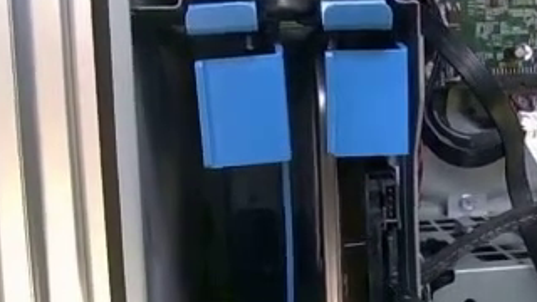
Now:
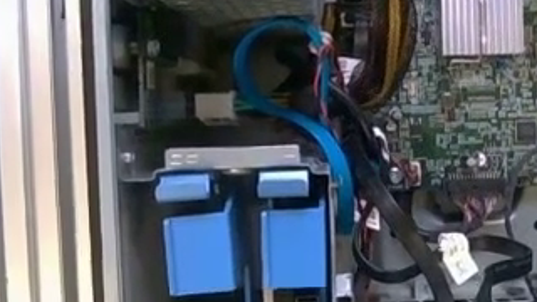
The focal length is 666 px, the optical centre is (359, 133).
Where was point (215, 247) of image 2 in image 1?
[266, 99]
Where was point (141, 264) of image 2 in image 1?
[155, 135]
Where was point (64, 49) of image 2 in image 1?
out of view
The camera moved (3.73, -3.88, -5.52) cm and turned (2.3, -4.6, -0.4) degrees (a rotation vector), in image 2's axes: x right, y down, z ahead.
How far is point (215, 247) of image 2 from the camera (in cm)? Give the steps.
Same point in image 1: (266, 99)
Lens distortion: small
With the camera's turn undone = (266, 99) rotated by (-2.3, 4.6, 0.4) degrees = (320, 125)
Parallax in y = 125 - 247 = -122 px
Pixels from centre = 125 - 133 = -8 px
Depth = (focal length * move down - pixels from centre * move ahead) / parallax = (666 * (-3.88) - (-8) * (-5.52)) / (-122) = (-2584.08 - 44.16) / (-122) = -2628.24 / (-122) = 21.5 cm
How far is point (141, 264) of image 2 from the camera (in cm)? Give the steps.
Same point in image 1: (155, 135)
Lens distortion: small
With the camera's turn undone = (155, 135) rotated by (-2.3, 4.6, 0.4) degrees = (212, 160)
Parallax in y = 160 - 264 = -104 px
Pixels from centre = 160 - 133 = 27 px
Depth = (focal length * move down - pixels from centre * move ahead) / parallax = (666 * (-3.88) - 27 * (-5.52)) / (-104) = (-2584.08 - (-149.04)) / (-104) = -2435.04 / (-104) = 23.4 cm
